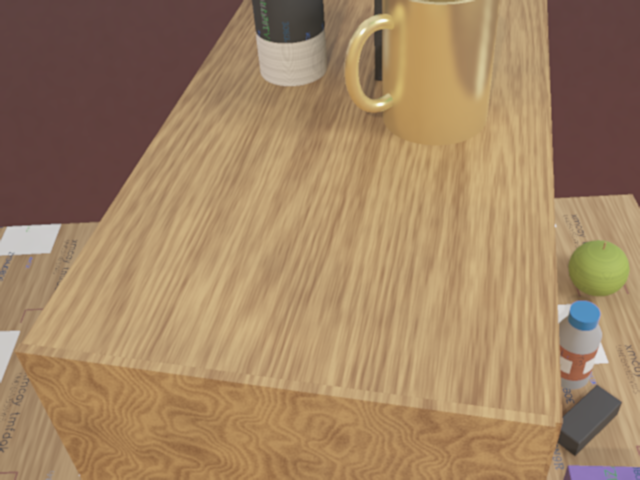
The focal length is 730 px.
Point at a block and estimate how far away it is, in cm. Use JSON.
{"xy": [587, 419], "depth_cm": 74.1}
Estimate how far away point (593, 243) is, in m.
0.876
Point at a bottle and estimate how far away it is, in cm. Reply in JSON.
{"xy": [579, 344], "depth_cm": 75.0}
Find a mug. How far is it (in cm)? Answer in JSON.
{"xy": [430, 67], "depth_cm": 51.6}
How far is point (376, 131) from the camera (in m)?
0.578
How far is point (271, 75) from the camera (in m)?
0.638
